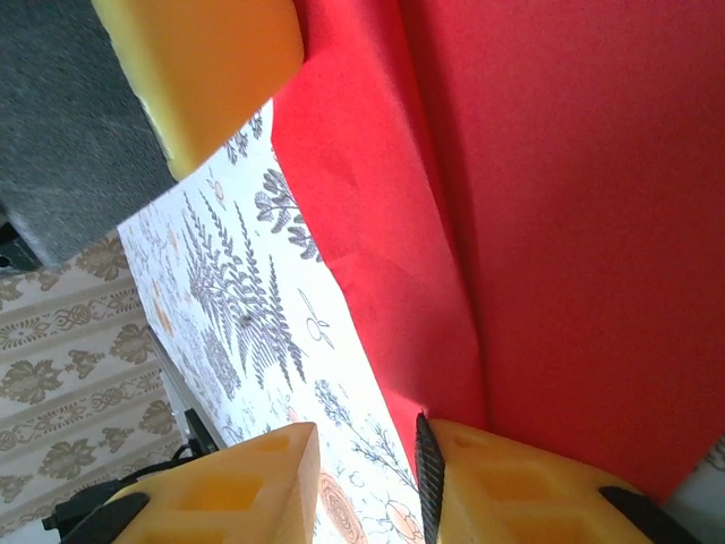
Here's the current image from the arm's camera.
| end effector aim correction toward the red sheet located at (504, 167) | right by 2 cm, up by 6 cm |
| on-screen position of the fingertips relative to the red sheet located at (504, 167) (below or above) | below |
